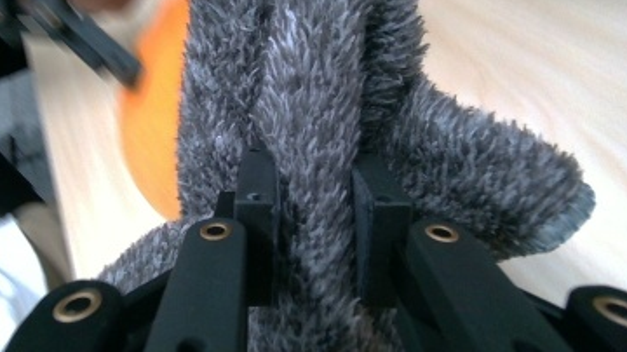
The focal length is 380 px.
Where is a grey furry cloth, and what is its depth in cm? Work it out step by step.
Position in the image: (309, 65)
Endpoints: (181, 105), (590, 214)
Apparent size = √((590 - 181)² + (214 - 105)²) = 423 px
Real size ≈ 9.5 cm
Depth = focal length · real size / apparent size = 380 · 9.5 / 423 = 8.5 cm
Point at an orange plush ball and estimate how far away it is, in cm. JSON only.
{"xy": [155, 117], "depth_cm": 14.9}
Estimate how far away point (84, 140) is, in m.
0.273
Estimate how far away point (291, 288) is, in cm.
8.0
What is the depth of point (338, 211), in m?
0.080
